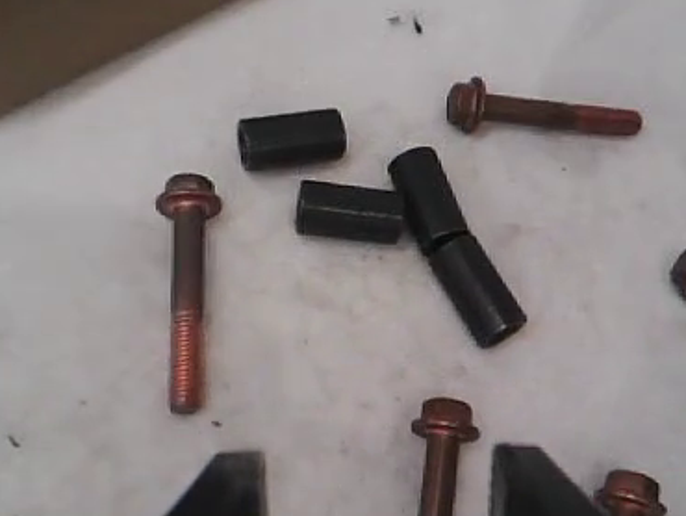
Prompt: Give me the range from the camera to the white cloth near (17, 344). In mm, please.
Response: 255 mm

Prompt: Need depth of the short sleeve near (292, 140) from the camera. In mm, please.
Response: 287 mm

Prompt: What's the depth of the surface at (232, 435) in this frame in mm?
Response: 257 mm

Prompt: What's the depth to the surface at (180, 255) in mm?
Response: 267 mm

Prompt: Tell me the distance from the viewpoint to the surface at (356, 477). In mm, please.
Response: 258 mm

